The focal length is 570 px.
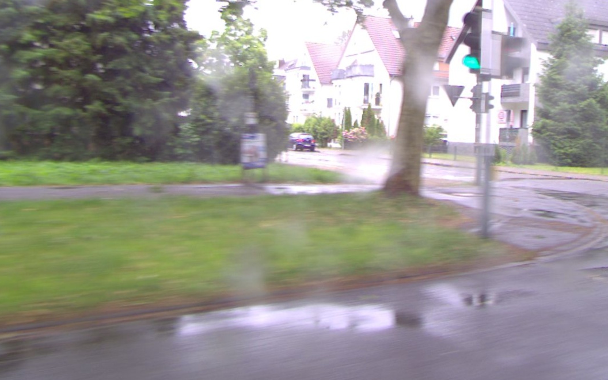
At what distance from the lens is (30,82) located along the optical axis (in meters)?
22.0

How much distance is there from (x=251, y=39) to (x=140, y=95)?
1667cm

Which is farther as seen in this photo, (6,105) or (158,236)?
(6,105)

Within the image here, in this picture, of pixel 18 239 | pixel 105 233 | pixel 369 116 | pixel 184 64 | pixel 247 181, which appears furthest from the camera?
pixel 369 116

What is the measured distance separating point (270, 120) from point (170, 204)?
1426 cm

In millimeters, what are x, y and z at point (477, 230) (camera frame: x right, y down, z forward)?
(2335, 523, 7539)

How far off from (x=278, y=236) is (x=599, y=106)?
98.7 feet

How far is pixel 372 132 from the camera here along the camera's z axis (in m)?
47.9

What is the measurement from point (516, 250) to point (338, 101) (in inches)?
2037

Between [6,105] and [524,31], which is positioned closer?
[6,105]

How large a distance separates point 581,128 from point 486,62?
2733 cm

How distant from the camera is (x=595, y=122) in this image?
103 ft

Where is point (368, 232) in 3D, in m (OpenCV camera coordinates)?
(0.84, 0.53, 7.36)

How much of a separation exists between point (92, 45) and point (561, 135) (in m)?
24.7

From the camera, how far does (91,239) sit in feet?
21.7

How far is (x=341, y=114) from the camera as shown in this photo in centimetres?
4807

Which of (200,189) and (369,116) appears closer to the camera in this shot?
(200,189)

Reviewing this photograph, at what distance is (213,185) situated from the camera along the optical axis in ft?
41.6

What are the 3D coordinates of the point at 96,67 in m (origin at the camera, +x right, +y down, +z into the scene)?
(-8.16, -4.68, 22.70)

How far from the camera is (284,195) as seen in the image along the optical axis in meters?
10.3

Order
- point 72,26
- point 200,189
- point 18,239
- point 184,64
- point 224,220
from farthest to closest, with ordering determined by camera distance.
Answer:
point 184,64 > point 72,26 > point 200,189 > point 224,220 > point 18,239

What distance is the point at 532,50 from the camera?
113 ft

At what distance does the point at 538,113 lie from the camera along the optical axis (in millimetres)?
35103
